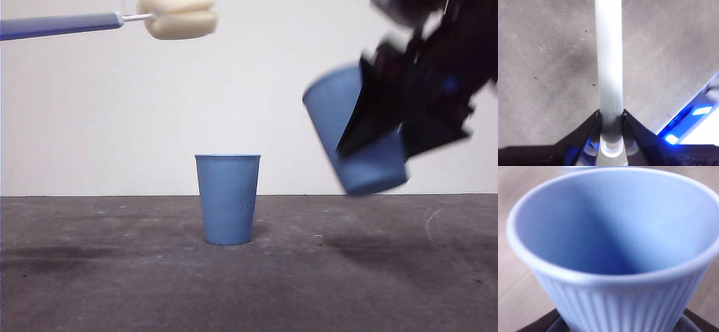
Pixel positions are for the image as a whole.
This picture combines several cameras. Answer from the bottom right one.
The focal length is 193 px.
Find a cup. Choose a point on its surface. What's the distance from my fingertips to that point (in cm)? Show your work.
Where the fingertips would meet: at (622, 305), depth ≈ 13.4 cm
Cup: at (623, 277), depth ≈ 5.3 cm
Ahead = object depth - fingertip depth = 5.3 - 13.4 = -8.1 cm
Right of the fingertips ≈ 0.0 cm
Down from the fingertips ≈ -2.3 cm
Total distance = √(ahead² + right² + down²) = √((-8.1)² + 0.0² + (-2.3)²) = 8.4 cm
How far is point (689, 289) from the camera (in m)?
0.065
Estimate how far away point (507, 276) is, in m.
0.270
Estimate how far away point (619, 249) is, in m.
0.122
